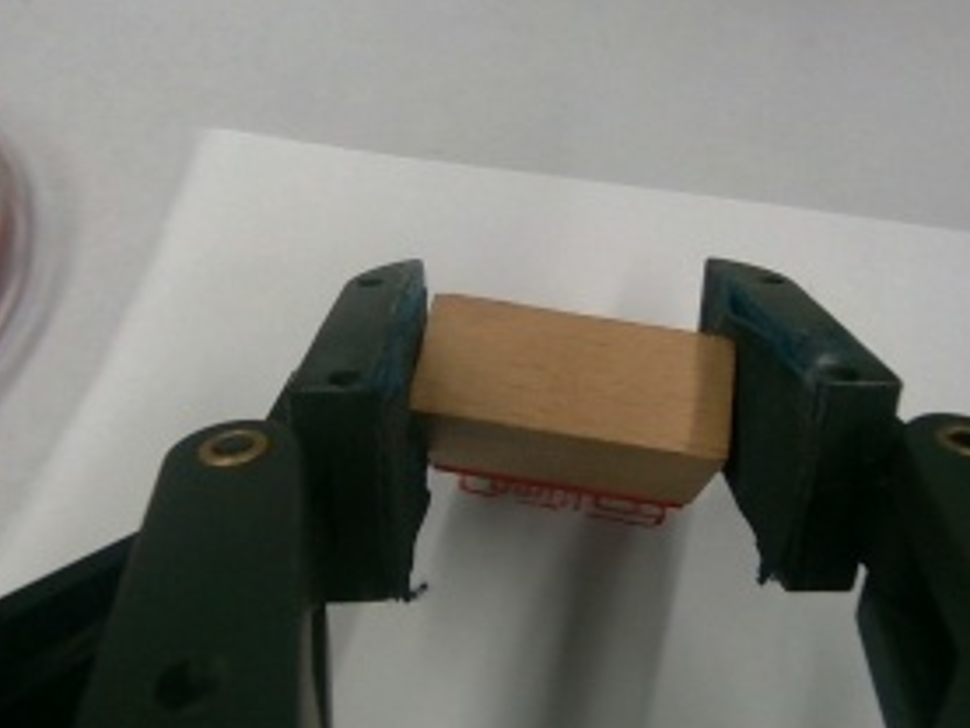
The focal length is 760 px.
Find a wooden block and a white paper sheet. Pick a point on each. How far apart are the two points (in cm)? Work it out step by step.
Wooden block: at (565, 400), depth: about 8.8 cm
White paper sheet: at (593, 666), depth: about 10.8 cm
Gap across the image: about 3.9 cm
Depth gap = 10.8 - 8.8 = 2.0 cm
Total distance = sqrt(gap across the image^2 + depth gap^2) = sqrt(3.9^2 + 2.0^2) = 4.4 cm
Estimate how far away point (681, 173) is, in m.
0.139
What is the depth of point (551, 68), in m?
0.148
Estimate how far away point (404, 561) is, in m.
0.082
